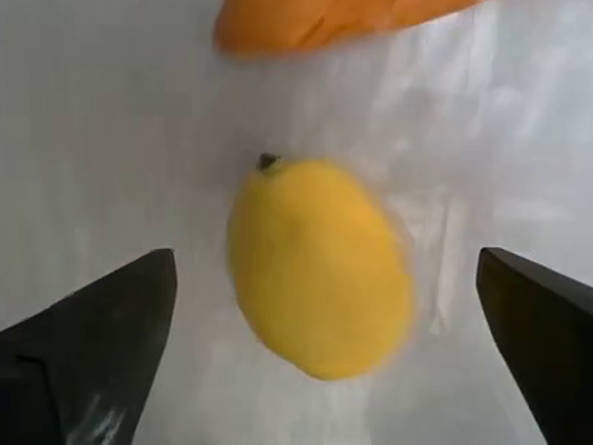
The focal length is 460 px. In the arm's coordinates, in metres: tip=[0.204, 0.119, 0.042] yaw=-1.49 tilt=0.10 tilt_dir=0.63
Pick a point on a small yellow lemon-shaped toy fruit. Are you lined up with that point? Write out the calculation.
Small yellow lemon-shaped toy fruit: at (319, 270)
Where the gripper would land: (324, 251)
Gap right in the image: about -0.001 m
Gap up in the image: about -0.006 m
Image right, in the arm's axes = (cos(yaw), sin(yaw)) = (cos(-1.49), sin(-1.49)) = (0.081, -0.997)
Image up, in the arm's axes = (-sin(yaw), cos(yaw)) = (0.997, 0.081)
Move = gap right * image right + gap up * image up = -0.001 * (0.081, -0.997) + (-0.006) * (0.997, 0.081) = (-0.006, 0.001) m
New position = tip + move = (0.204, 0.119) + (-0.006, 0.001) = (0.198, 0.120) m
Distance to move = sqrt((-0.006)^2 + 0.001^2) = 0.006 m
Lined up (within 0.02 m)? 0.006 < 0.02, so yes
